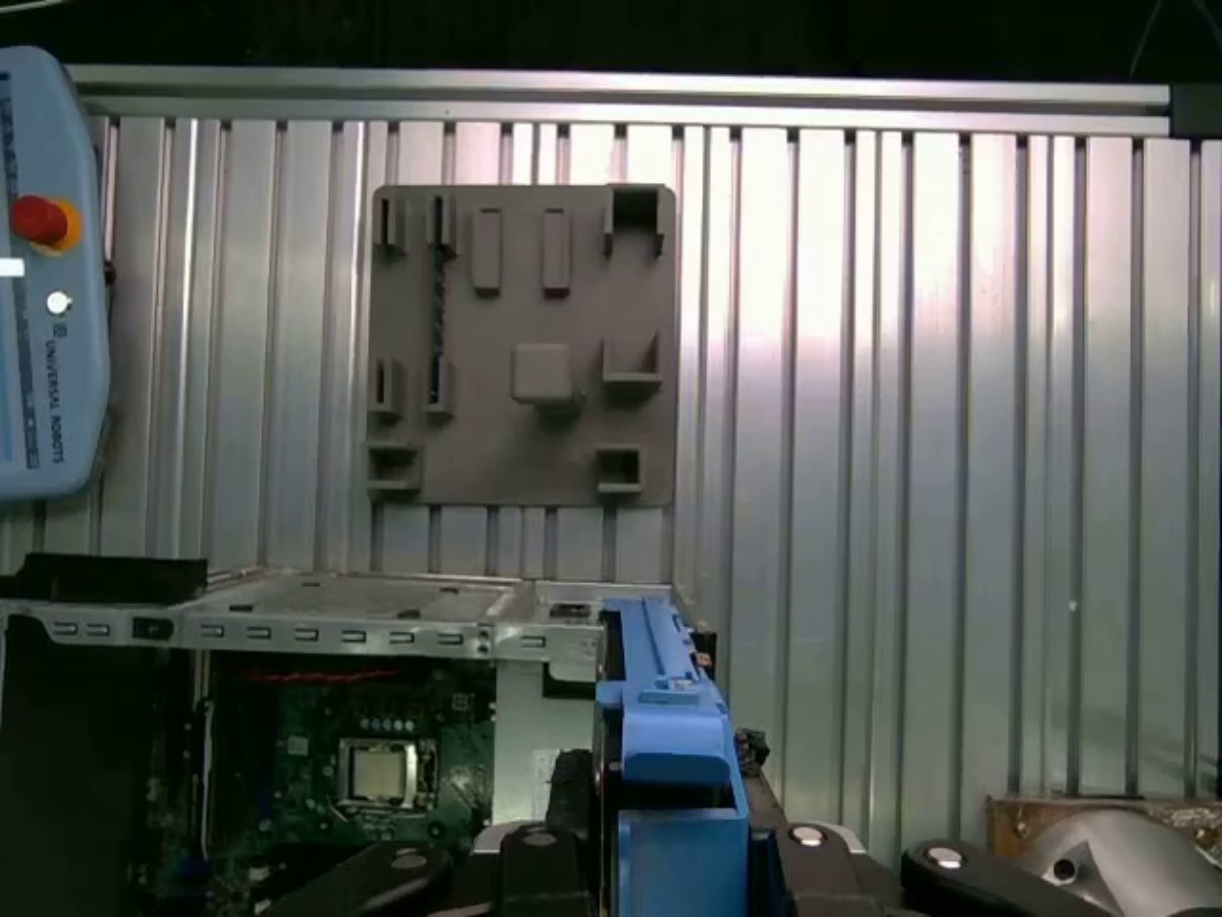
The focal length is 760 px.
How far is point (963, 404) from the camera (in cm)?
50.9
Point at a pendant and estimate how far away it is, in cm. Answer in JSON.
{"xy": [39, 287], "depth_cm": 48.0}
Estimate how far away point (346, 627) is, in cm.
34.2
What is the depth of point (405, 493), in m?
0.506
